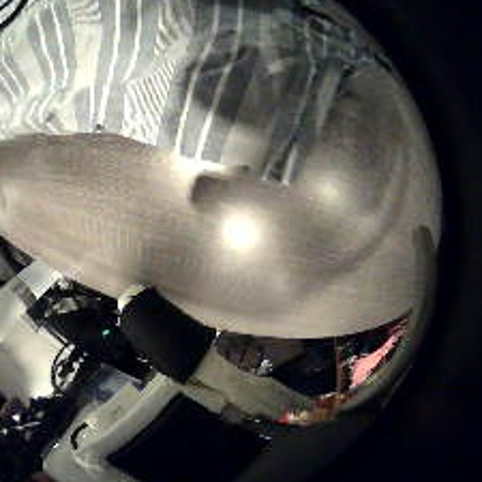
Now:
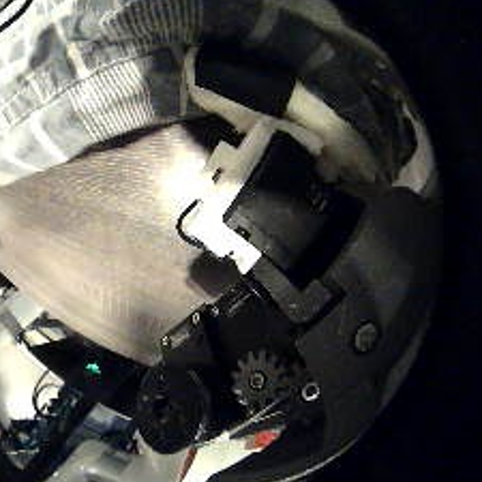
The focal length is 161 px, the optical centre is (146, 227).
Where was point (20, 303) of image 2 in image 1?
[34, 268]
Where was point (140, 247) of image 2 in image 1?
[114, 154]
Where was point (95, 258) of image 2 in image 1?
[81, 181]
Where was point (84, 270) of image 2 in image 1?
[75, 200]
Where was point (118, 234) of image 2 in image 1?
[96, 148]
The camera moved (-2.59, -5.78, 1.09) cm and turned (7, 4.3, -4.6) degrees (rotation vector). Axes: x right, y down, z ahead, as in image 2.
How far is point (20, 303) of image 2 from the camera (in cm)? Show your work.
Same point in image 1: (34, 268)
Lens distortion: too large to triangulate
Depth ≈ 34.6 cm
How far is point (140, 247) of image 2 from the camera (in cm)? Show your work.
Same point in image 1: (114, 154)
Lens distortion: small
With the camera's turn undone = (114, 154) rotated by (-7, -4.3, 4.6) degrees = (108, 173)
Disparity in y = 173 - 247 = -74 px
Pixels from centre = 173 - 227 = -54 px
Depth = (focal length · move down - pixels from centre · move ahead) / disparity = (161 · (-5.78) - (-54) · 1.09) / (-74) = (-930.58 - (-58.86)) / (-74) = -871.72 / (-74) = 11.8 cm
